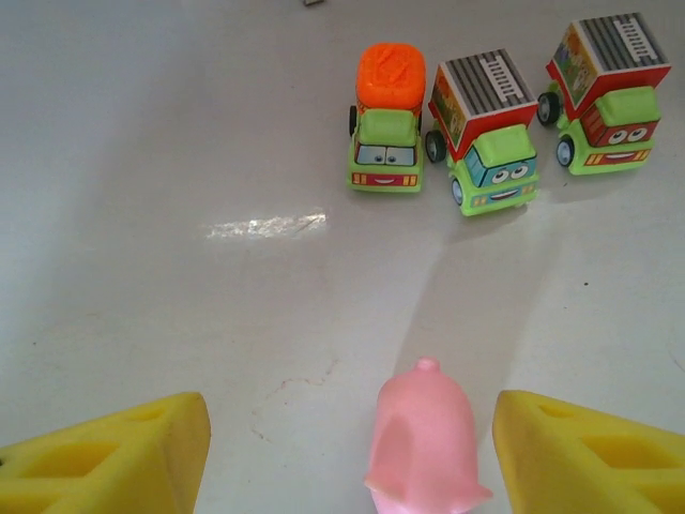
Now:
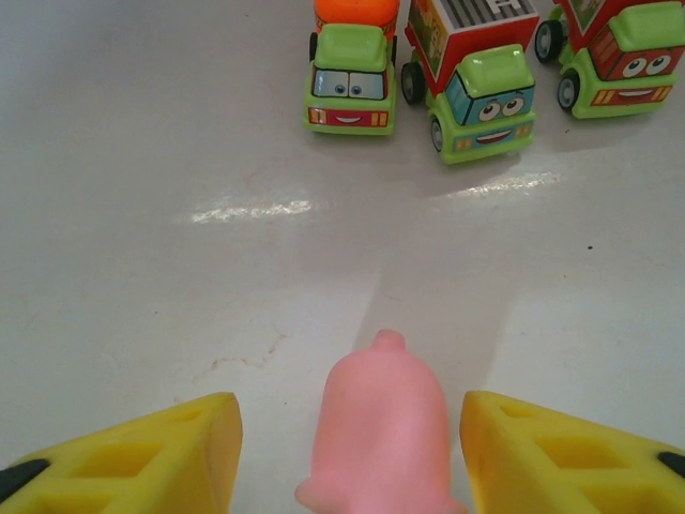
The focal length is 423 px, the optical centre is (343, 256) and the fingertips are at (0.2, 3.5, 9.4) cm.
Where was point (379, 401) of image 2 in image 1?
[422, 412]
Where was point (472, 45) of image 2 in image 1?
[485, 126]
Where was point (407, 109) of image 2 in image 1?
[431, 168]
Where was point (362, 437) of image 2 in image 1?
[411, 439]
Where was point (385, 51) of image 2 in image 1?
[415, 129]
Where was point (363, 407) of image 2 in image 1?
[410, 416]
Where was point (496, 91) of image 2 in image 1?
[505, 162]
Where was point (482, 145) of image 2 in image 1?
[495, 201]
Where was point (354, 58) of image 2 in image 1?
[390, 136]
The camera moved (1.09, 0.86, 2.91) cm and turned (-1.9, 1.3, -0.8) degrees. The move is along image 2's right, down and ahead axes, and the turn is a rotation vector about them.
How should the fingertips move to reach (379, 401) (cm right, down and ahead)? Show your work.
In image 1: (422, 412)
Lens distortion: small
Without the rotation = (422, 412) rotated by (1.9, -1.3, 0.8) degrees = (409, 397)
Shift in x = 409 - 379 = 30 px
Pixels from centre = 409 - 343 = 66 px
Depth = (focal length · move right - pixels from centre · move ahead) / shift = (423 · 1.09 - 66 · 2.91) / 30 = (461.07 - 192.06) / 30 = 269.01 / 30 = 9.0 cm
Right of the camera = (x - centre x) · depth / focal length = (379 - 343) · 9.0 / 423 = 0.8 cm
Down from the camera = (y - centre y) · depth / focal length = (401 - 256) · 9.0 / 423 = 3.1 cm
Offset = (right, down, depth) - fingertips = (0.8, 3.1, 9.0) - (0.2, 3.5, 9.4) = (0.6, -0.4, -0.4) cm
Between the fingers? yes
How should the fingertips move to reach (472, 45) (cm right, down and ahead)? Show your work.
In image 1: (485, 126)
Lens distortion: small
Without the rotation = (485, 126) rotated by (1.9, -1.3, 0.8) degrees = (478, 113)
Shift in y = 113 - 45 = 68 px
Pixels from centre = 113 - 256 = -143 px
Depth = (focal length · move down - pixels from centre · move ahead) / shift = (423 · 0.86 - (-143) · 2.91) / 68 = (363.78 - (-416.13)) / 68 = 779.91 / 68 = 11.5 cm
Right of the camera = (x - centre x) · depth / focal length = (472 - 343) · 11.5 / 423 = 3.5 cm
Down from the camera = (y - centre y) · depth / focal length = (45 - 256) · 11.5 / 423 = -5.7 cm
Offset = (right, down, depth) - fingertips = (3.5, -5.7, 11.5) - (0.2, 3.5, 9.4) = (3.3, -9.2, 2.1) cm
Between the fingers? no
